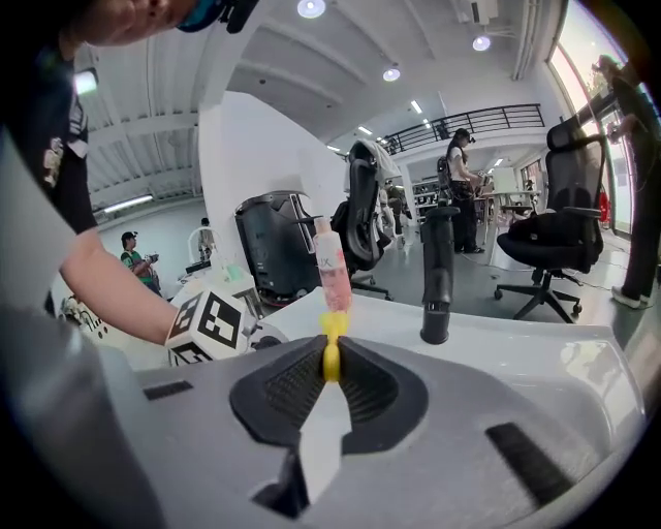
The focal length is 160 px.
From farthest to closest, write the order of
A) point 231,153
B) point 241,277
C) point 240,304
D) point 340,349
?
point 231,153 > point 241,277 > point 240,304 > point 340,349

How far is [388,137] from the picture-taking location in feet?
16.503

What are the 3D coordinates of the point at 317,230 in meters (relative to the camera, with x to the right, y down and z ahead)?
(-0.031, -0.055, 0.306)

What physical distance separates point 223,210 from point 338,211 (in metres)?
1.190

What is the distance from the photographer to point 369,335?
0.856ft

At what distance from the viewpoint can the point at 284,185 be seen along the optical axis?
2109 millimetres

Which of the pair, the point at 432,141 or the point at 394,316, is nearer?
the point at 394,316

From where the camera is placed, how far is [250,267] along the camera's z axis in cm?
155.0

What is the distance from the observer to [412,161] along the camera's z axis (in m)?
4.723

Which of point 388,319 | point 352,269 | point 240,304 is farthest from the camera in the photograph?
point 352,269

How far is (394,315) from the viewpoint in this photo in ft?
0.948

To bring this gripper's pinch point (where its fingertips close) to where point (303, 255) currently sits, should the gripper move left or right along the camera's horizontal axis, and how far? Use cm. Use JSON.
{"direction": "left", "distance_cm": 27.9}

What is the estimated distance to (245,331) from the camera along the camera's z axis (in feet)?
0.583

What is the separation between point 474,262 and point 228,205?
111.15 inches

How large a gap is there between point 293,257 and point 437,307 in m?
1.320

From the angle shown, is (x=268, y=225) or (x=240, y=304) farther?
(x=268, y=225)

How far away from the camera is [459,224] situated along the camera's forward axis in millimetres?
1755

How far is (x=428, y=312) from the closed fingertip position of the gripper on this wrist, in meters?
0.176

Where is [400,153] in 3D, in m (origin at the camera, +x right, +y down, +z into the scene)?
(2.493, -3.900, 4.835)

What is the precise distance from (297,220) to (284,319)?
811 millimetres

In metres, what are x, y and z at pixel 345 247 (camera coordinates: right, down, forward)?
(0.085, -0.075, 1.037)

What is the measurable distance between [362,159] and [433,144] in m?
5.574

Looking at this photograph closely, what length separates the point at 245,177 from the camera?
1.635m

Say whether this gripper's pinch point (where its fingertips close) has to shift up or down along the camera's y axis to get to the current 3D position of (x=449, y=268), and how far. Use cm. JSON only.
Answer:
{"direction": "up", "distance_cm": 4.1}

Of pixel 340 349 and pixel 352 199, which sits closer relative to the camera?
pixel 340 349

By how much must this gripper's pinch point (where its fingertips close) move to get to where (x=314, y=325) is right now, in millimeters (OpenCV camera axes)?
(-33, 93, 213)

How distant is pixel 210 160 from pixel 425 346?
2.034m
